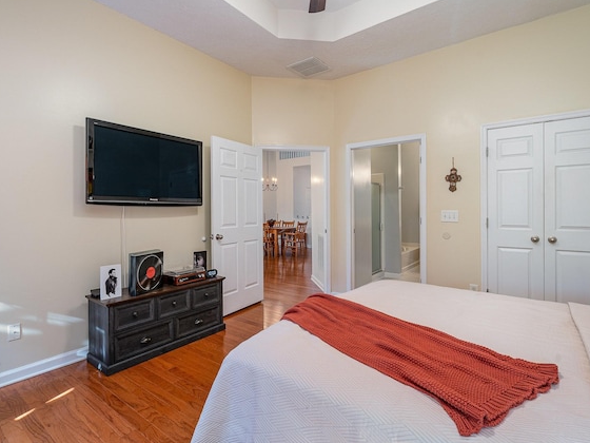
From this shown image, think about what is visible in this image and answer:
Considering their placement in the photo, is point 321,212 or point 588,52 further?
point 321,212

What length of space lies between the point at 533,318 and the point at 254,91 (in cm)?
384

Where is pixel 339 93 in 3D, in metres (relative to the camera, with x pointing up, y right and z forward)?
(1.71, 0.60, 4.18)

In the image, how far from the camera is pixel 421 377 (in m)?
1.00

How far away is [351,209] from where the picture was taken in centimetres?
416

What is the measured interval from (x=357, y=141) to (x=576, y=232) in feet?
7.85

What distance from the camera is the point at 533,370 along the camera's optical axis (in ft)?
3.45

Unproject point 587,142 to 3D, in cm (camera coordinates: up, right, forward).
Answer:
(68, 253, 271)

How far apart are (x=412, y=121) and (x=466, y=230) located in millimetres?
1354

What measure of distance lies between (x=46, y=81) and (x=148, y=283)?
5.59ft

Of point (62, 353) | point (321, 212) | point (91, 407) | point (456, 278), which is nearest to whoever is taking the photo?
point (91, 407)

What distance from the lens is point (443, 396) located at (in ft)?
2.97

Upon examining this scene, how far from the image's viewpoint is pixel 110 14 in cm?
271

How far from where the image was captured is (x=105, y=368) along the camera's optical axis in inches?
90.1

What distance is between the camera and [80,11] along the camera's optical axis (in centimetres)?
253

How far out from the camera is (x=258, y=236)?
159 inches

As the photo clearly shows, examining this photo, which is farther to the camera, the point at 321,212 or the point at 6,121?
the point at 321,212

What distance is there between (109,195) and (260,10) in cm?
217

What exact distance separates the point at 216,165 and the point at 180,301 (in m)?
1.49

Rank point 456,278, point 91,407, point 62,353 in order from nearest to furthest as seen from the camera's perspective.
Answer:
point 91,407 < point 62,353 < point 456,278

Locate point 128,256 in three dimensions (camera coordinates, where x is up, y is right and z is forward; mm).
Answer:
(-319, -1508, 2844)

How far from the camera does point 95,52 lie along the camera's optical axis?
2627 millimetres

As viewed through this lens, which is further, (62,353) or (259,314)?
(259,314)
